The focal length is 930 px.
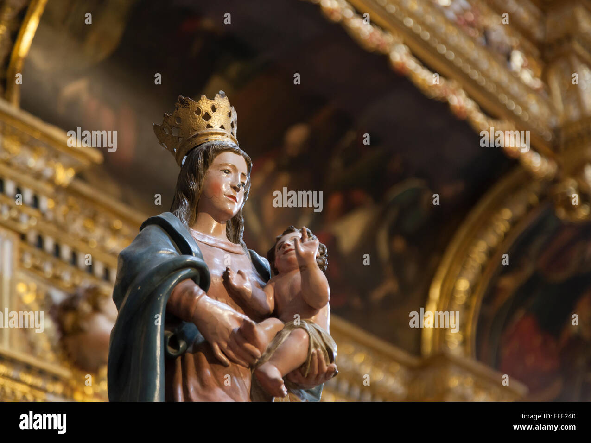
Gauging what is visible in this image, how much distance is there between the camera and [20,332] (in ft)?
22.5

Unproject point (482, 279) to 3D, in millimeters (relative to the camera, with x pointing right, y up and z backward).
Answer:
(2326, -723, -11487)

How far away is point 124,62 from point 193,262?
18.6 ft

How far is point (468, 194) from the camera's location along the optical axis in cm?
1113

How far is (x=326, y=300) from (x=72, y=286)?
4.80 meters

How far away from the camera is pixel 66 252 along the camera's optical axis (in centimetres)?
750

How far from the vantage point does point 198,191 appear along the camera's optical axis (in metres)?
3.24

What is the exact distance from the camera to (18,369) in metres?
6.56

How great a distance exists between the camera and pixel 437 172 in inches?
423

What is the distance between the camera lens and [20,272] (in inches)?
276

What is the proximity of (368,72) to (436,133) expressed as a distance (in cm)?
133

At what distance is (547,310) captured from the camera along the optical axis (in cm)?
1282

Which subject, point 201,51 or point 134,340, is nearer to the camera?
point 134,340

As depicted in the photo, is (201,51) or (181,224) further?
(201,51)

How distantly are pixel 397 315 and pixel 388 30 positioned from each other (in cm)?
393

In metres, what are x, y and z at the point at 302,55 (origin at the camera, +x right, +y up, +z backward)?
(0.07, 1.61, -8.97)

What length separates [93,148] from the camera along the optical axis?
808 centimetres

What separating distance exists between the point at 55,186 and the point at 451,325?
562 centimetres

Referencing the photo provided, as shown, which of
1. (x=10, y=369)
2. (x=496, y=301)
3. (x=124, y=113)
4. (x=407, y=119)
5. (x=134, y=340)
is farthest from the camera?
(x=496, y=301)

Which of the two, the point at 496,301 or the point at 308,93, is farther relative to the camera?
the point at 496,301

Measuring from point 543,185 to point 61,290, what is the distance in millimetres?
6253

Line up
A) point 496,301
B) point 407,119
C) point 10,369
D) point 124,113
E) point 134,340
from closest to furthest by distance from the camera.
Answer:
point 134,340 < point 10,369 < point 124,113 < point 407,119 < point 496,301

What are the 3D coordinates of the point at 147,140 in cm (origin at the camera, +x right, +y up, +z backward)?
(-137, 75, -855)
